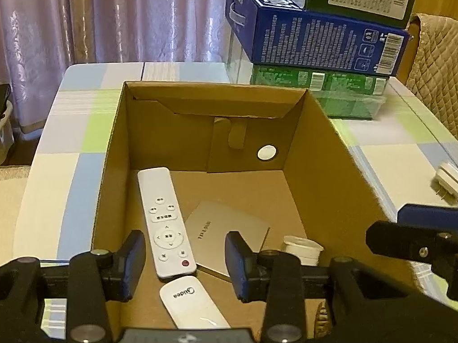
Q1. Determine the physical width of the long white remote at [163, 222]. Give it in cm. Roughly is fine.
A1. Approximately 4 centimeters.

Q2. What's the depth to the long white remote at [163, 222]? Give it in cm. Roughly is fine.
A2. Approximately 35 centimeters.

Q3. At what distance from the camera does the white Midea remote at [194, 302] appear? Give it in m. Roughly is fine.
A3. Approximately 0.28 meters.

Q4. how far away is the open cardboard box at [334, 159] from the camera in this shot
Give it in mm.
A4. I'd estimate 309 millimeters.

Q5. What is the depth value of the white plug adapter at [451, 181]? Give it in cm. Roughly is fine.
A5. 40 centimeters, roughly.

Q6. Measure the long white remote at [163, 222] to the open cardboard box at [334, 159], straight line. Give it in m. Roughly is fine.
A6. Roughly 0.19 meters.

